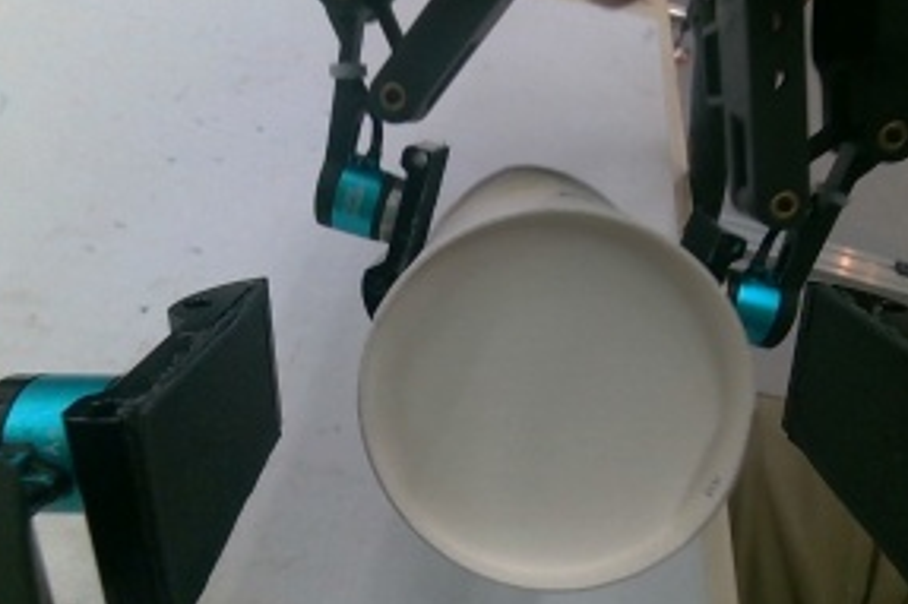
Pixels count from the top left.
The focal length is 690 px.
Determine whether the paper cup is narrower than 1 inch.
no
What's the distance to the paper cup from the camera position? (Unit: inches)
roughly 3.8 inches
